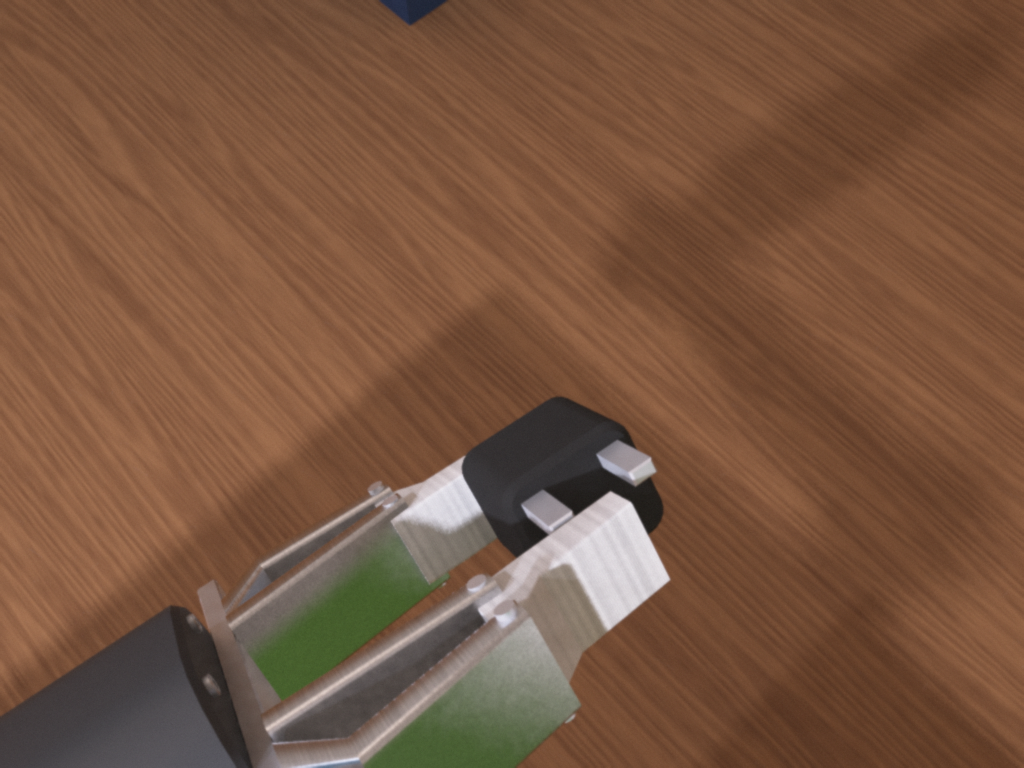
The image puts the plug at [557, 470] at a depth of 23.9 centimeters.
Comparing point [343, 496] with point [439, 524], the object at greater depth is point [343, 496].
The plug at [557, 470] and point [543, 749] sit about 95.9 centimeters from each other.
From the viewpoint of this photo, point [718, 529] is 122.6 centimeters away.
